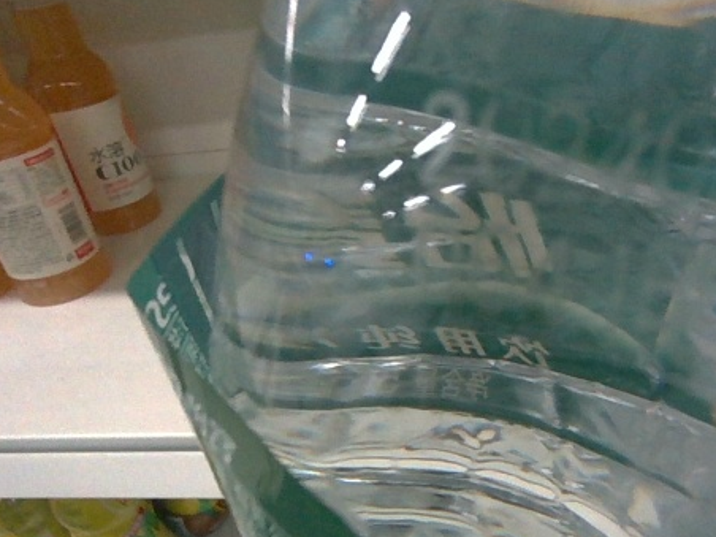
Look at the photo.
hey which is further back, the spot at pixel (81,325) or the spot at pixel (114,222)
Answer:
the spot at pixel (114,222)
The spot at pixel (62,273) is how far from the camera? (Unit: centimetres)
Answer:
45.1 cm
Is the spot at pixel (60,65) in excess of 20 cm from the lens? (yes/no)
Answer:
yes
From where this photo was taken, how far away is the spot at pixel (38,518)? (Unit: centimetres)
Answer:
52.5 cm
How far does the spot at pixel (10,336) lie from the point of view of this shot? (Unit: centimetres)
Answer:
43.5 cm
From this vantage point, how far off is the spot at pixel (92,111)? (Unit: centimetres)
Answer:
50.0 cm
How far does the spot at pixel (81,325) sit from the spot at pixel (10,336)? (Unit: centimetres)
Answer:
4.8 cm
